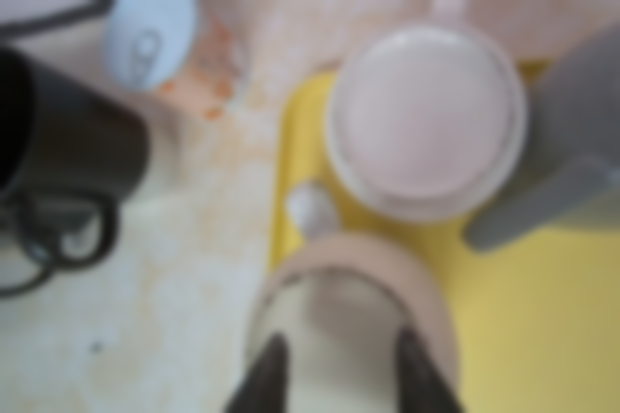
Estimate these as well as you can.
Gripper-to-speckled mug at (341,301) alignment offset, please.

Just 0.2 cm to the right and 0.7 cm up.

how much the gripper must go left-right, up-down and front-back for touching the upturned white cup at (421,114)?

The move is 3.4 cm to the right, 5.7 cm up and 5.2 cm forward.

